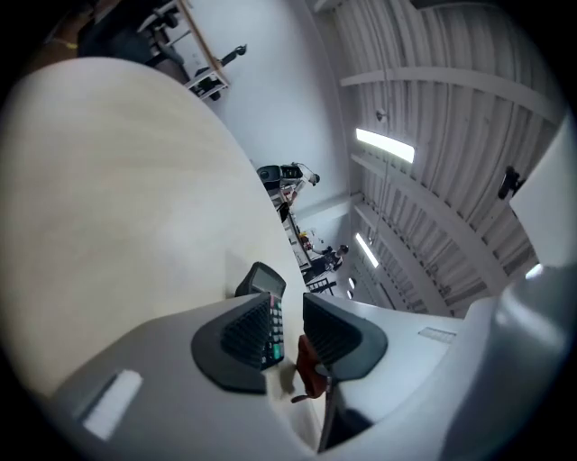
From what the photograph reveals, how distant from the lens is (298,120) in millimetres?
2380

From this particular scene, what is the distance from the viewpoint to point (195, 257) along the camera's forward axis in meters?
0.137

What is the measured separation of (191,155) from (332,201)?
4271 millimetres

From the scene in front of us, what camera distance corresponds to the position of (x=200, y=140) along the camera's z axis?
22.6cm

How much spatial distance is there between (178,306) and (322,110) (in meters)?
3.456

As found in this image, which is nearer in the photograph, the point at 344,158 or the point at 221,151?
the point at 221,151

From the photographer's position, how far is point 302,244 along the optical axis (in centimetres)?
222.1

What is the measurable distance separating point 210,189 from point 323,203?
4172 mm

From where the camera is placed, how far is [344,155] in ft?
10.139

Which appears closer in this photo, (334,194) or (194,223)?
(194,223)

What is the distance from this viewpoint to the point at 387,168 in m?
1.982

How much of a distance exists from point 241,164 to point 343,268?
18.561 feet

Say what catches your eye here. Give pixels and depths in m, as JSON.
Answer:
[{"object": "calculator", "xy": [263, 286], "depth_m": 0.200}]

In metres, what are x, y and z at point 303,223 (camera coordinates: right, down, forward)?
(0.492, -0.124, 4.229)

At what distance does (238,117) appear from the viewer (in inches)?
83.46

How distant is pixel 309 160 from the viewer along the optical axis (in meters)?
3.061

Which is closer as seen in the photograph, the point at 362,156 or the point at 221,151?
the point at 221,151

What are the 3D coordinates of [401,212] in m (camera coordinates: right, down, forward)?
(2.534, -0.348, 2.494)
